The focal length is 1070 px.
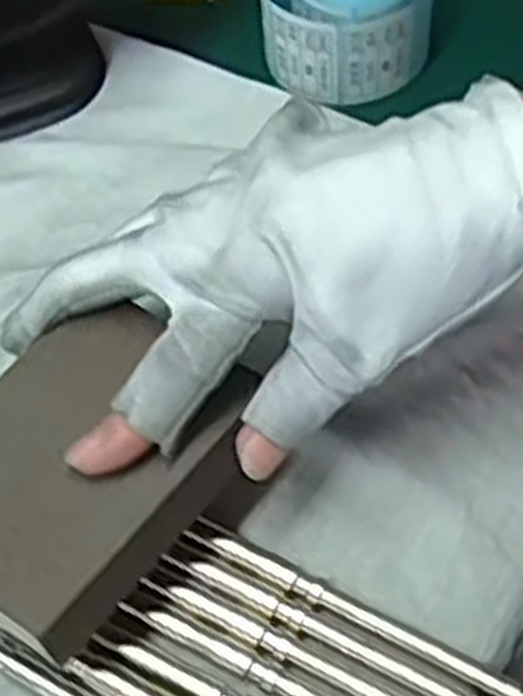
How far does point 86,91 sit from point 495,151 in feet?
0.76

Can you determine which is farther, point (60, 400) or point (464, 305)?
point (60, 400)

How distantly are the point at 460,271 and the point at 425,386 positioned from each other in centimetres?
9.2

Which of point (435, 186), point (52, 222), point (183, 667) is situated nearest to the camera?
point (435, 186)

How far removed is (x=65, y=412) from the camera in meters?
0.31

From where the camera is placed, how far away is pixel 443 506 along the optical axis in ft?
1.10

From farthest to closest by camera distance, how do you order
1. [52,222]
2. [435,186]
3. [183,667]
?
[52,222], [183,667], [435,186]

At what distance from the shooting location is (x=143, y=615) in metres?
0.32

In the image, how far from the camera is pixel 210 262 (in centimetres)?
28.8

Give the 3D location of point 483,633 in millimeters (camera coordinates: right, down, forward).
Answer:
(66, 86, 312)

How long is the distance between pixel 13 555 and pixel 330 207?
0.408 feet

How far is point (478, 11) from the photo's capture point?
1.635ft

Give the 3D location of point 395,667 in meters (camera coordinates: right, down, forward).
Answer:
(0.039, 0.093, 0.304)

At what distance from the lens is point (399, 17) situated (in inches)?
16.67

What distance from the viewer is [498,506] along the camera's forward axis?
0.34 m

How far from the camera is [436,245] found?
0.896 feet

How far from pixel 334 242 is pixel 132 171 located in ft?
0.55

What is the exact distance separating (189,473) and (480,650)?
103mm

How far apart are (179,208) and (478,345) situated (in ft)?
0.40

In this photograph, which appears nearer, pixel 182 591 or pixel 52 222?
pixel 182 591

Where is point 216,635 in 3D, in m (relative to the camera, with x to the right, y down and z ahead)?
(-0.014, 0.086, 0.313)

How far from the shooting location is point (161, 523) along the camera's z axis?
0.29 m
